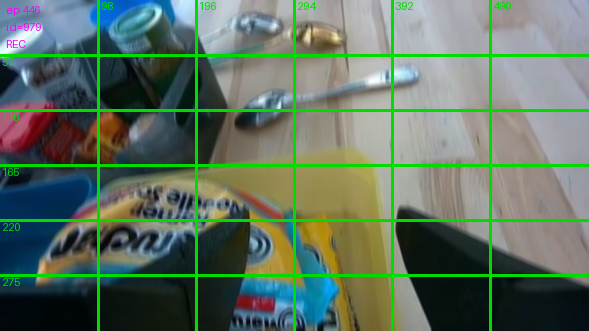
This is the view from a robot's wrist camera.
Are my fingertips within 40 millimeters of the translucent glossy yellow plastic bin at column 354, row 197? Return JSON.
{"value": false}
